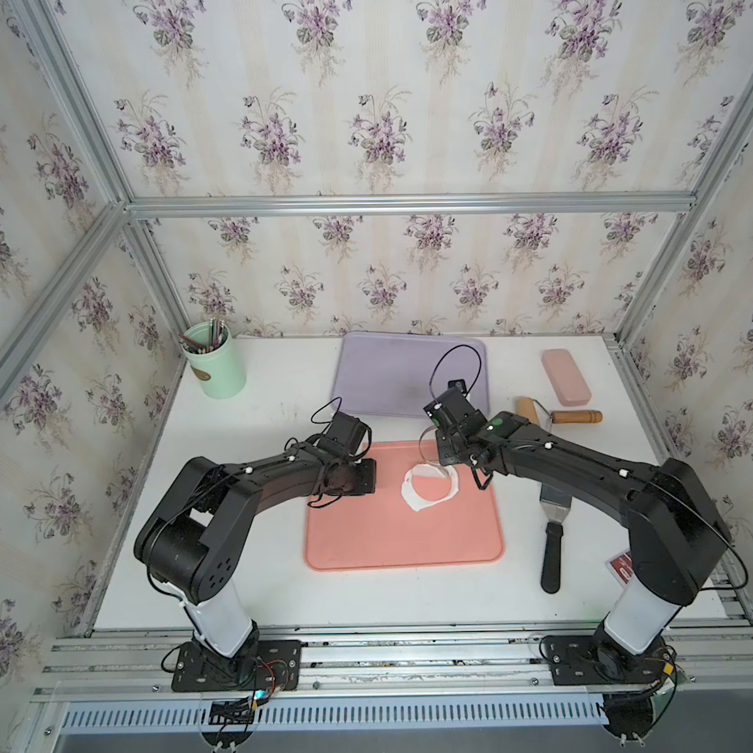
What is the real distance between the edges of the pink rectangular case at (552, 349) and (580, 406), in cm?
17.3
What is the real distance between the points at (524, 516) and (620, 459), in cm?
42.4
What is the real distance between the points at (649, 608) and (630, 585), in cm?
3.1
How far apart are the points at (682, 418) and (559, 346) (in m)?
0.33
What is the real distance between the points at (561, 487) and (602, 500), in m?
0.06
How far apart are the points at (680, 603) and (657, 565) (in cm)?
4.9
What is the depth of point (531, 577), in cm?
84.6
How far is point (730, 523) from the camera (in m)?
0.92
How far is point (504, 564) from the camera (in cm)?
85.7
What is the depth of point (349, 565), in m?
0.84
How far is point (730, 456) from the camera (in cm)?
92.1
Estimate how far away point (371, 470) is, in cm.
85.9
